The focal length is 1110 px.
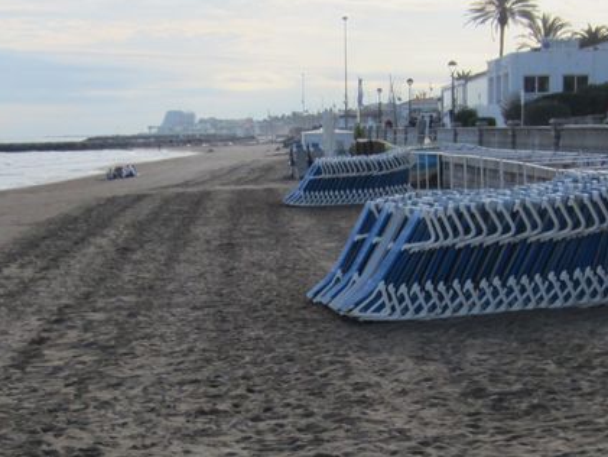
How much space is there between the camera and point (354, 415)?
7920mm

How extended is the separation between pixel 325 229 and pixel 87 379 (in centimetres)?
1489

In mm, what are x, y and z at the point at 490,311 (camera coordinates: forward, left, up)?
(12027, -1988, -898)

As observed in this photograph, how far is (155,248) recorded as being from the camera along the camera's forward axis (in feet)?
68.9

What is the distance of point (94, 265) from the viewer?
18.4 m

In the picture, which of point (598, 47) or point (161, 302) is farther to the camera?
point (598, 47)

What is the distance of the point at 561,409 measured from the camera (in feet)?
25.9

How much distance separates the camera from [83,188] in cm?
4757

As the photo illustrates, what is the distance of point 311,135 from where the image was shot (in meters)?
51.2

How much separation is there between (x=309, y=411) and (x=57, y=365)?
3027 millimetres

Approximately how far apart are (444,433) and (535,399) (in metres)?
1.13

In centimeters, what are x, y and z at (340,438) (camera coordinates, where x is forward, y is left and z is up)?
(730, -24, -139)

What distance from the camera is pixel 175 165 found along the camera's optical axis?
7723 centimetres

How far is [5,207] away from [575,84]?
3266cm

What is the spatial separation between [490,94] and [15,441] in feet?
206

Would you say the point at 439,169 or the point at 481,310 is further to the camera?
the point at 439,169

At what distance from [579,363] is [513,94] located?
169 feet

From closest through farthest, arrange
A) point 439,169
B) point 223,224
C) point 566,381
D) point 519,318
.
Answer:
point 566,381
point 519,318
point 223,224
point 439,169

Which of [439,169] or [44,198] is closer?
[439,169]

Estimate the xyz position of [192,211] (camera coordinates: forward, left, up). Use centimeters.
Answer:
(3026, 305, 45)

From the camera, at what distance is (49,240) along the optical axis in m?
23.1

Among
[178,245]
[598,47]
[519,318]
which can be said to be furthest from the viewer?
[598,47]

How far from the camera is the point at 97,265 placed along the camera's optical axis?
1837cm
